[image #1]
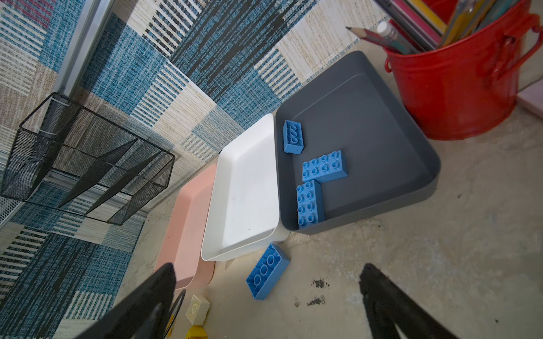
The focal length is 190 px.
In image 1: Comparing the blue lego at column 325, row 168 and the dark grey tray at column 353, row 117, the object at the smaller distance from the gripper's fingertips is the blue lego.
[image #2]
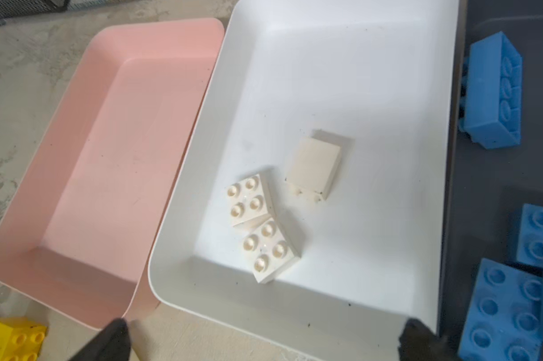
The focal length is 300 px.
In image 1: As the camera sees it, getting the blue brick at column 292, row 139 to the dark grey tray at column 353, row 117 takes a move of 94 mm right, 27 mm up and 39 mm back.
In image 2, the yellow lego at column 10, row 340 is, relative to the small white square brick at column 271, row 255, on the left.
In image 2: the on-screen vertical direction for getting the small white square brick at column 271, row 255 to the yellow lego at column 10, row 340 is down
